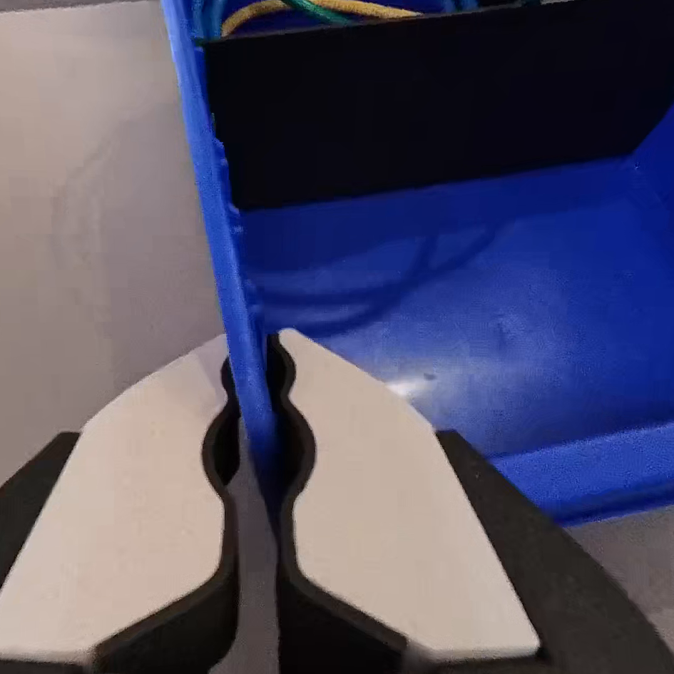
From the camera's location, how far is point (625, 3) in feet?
0.676

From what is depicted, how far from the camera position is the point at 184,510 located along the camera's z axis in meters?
0.076

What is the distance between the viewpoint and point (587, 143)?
10.48 inches

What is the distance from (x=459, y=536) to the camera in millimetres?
77

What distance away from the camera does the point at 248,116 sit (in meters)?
0.200

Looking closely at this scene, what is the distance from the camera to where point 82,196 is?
0.279 m

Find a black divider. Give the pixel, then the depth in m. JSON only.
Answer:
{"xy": [433, 96], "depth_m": 0.216}

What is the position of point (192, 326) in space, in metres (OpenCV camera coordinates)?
(-0.065, -0.004, 0.246)

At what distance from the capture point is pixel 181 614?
0.205ft

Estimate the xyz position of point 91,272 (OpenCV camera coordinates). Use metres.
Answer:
(-0.114, -0.029, 0.255)

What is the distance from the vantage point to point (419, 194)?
259 millimetres
